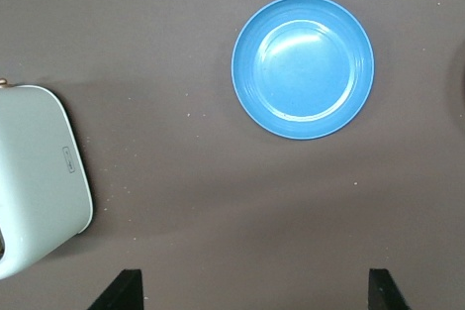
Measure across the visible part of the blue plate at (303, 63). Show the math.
Actual size ~ 19.9 cm
Opposite edges: (232, 67), (373, 67)
Apparent size = 373 - 232 = 141 px
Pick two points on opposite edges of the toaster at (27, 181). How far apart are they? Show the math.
Actual size ~ 23.7 cm
Opposite edges: (27, 85), (27, 265)
Apparent size = 265 - 85 = 180 px
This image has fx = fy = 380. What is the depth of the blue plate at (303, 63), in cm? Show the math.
Depth = focal length * actual size / apparent size = 380 * 19.9 / 141 = 53.6 cm
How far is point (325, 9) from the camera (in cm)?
53.3
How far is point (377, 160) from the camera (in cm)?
57.7
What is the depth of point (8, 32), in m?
0.56
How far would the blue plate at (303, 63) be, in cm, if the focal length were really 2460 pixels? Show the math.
Depth = focal length * actual size / apparent size = 2460 * 19.9 / 141 = 347.2 cm
